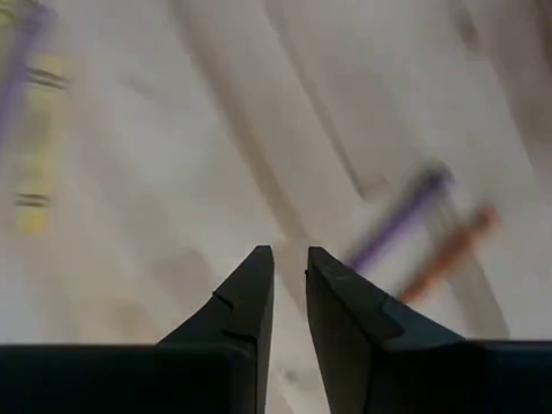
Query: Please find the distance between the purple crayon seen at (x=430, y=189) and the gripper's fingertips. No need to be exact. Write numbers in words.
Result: twelve centimetres
